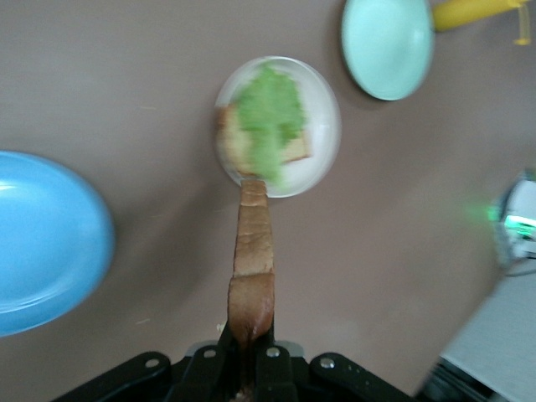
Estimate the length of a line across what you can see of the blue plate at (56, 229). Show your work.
Actual span ≈ 18.0 cm
Edges: (56, 163), (56, 316)
Apparent span = 316 - 163 = 153 px
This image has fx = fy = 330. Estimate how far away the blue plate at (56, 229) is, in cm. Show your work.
Distance from the camera = focal length × actual span / apparent span = 330 × 18.0 / 153 = 38.8 cm
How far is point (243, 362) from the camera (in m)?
0.129
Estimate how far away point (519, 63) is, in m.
0.778
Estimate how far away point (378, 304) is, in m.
0.687
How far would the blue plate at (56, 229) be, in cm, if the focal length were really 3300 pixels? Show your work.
Distance from the camera = focal length × actual span / apparent span = 3300 × 18.0 / 153 = 388.2 cm
